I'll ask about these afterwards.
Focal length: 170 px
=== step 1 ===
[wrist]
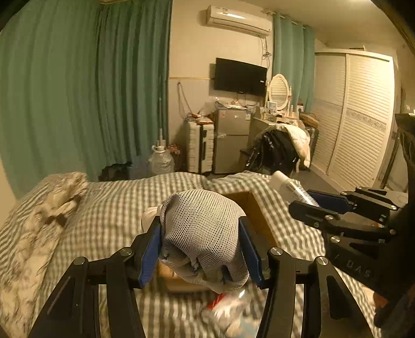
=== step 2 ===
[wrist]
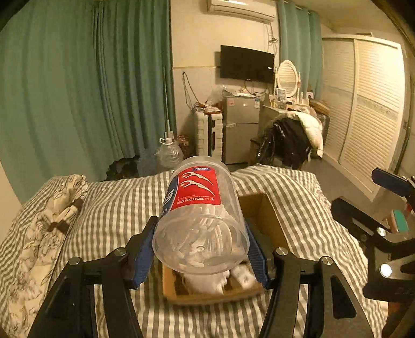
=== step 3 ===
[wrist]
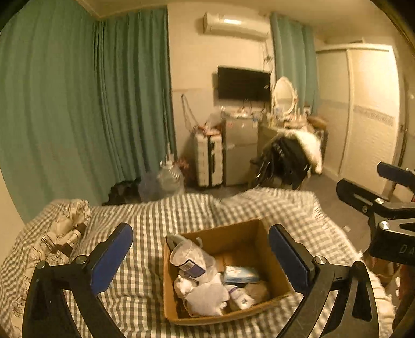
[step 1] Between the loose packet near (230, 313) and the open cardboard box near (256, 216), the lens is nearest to the loose packet.
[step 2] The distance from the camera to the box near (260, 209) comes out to 360 millimeters.
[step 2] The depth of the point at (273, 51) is 1703 millimeters.
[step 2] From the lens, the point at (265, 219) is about 336 millimeters away.
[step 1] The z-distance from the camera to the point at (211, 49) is 1707 millimeters.
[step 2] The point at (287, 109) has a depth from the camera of 1803 millimeters.
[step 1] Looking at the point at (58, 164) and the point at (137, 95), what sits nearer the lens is the point at (58, 164).
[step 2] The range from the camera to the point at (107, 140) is 1827 millimeters.
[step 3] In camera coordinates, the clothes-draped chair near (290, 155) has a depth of 1116 millimeters.
